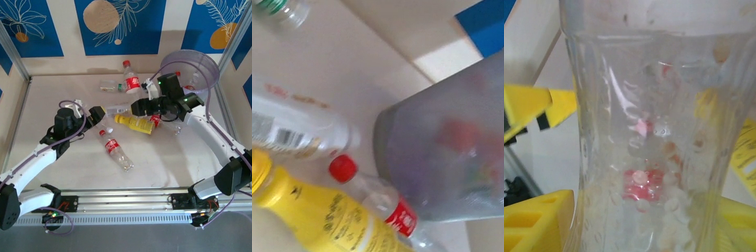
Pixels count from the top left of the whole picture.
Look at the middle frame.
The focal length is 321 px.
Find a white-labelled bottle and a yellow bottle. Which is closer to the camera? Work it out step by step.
White-labelled bottle: pixel (256, 118), depth ~ 25.1 cm
Yellow bottle: pixel (342, 231), depth ~ 29.3 cm
Compare the depths: 25.1 < 29.3
Closer: white-labelled bottle
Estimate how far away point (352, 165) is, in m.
0.36
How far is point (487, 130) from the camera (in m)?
0.39
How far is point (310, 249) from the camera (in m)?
0.30
